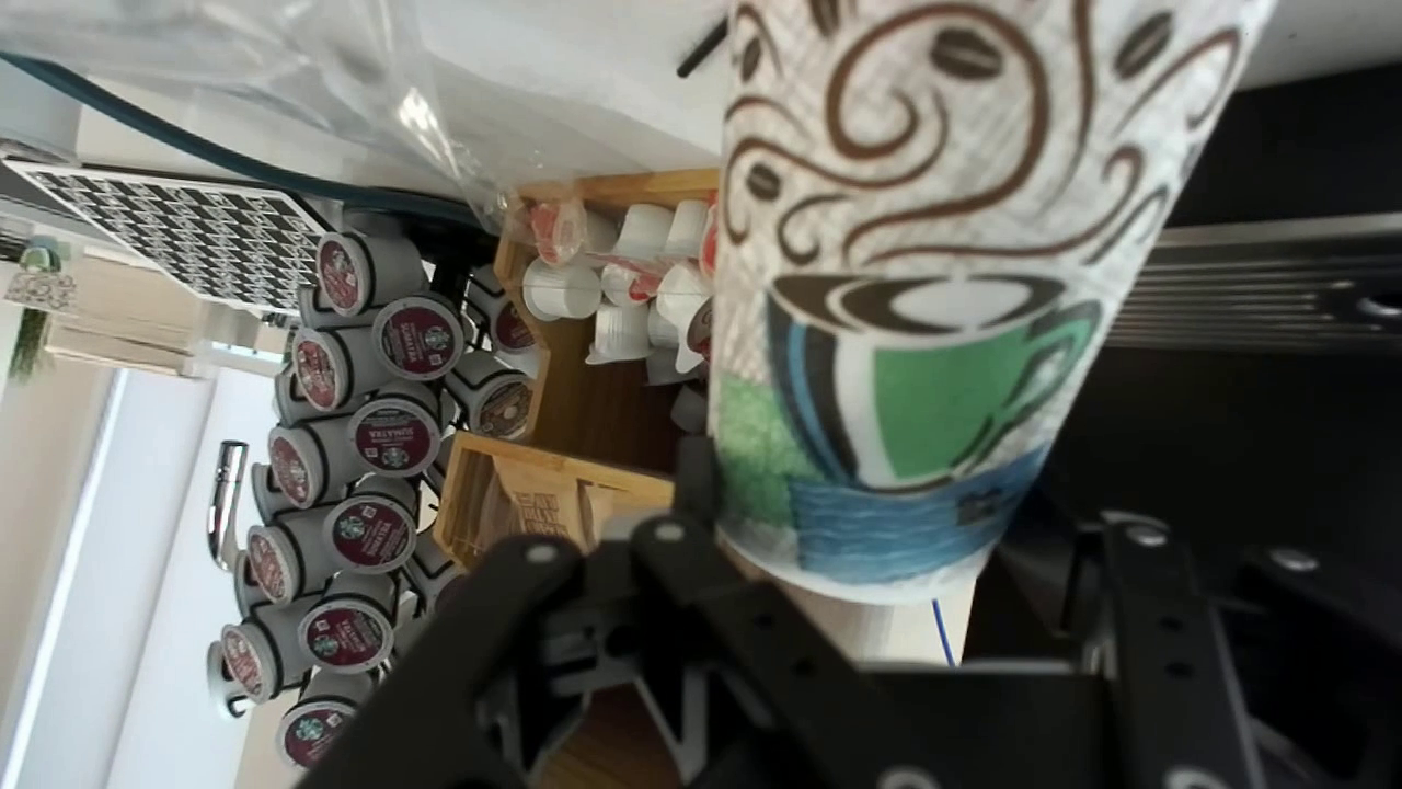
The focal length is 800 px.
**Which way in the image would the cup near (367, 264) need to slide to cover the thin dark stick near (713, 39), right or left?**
right

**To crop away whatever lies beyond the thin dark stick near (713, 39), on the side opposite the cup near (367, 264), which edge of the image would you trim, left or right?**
right

